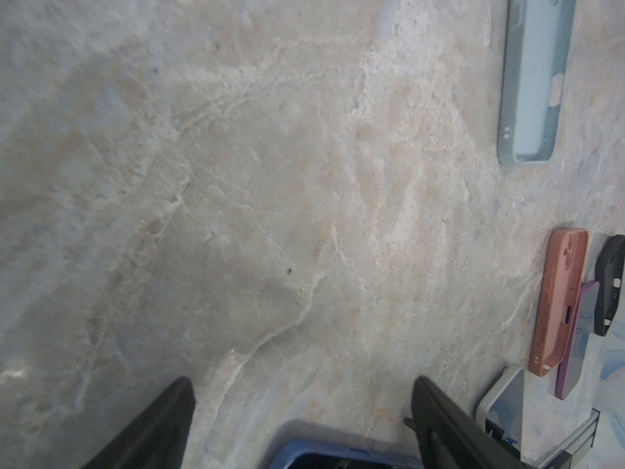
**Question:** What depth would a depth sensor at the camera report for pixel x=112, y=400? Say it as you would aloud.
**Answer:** eight centimetres

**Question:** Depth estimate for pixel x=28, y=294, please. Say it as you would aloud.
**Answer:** seven centimetres

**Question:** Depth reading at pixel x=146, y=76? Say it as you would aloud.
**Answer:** eight centimetres

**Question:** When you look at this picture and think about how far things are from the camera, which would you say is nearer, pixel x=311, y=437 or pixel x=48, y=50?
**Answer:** pixel x=48, y=50

